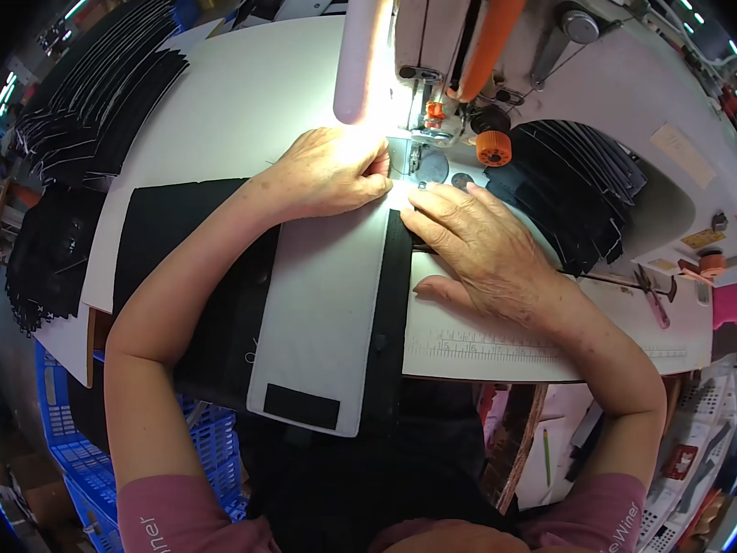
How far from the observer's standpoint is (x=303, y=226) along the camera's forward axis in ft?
0.772

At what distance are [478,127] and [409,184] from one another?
12.3 cm

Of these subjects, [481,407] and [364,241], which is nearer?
[364,241]

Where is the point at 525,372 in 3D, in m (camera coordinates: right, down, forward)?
(0.144, 0.087, 0.221)

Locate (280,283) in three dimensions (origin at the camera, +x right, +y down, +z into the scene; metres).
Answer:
(-0.072, 0.006, 0.225)

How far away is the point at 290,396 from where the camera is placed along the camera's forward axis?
20.1cm

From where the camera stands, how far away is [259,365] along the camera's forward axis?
20.9 cm

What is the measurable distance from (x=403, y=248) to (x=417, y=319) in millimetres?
61

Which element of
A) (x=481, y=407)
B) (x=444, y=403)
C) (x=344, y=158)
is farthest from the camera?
(x=481, y=407)

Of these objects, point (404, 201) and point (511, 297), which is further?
point (404, 201)

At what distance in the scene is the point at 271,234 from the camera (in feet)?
0.760

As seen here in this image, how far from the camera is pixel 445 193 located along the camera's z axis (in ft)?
0.772

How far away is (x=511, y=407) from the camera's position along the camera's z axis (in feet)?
1.682

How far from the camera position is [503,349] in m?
0.227

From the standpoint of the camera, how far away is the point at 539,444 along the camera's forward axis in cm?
48.2

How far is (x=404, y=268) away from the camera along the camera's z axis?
23.5cm

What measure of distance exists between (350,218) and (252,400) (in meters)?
0.173

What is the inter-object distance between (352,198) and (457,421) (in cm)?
36.6

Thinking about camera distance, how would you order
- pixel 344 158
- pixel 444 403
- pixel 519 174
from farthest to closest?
pixel 444 403, pixel 519 174, pixel 344 158

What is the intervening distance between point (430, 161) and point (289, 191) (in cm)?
15.6

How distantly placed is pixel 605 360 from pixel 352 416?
22.9 centimetres

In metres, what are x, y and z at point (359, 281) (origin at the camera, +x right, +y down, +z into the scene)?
(-0.007, 0.004, 0.226)

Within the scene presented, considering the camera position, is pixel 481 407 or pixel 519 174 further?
pixel 481 407
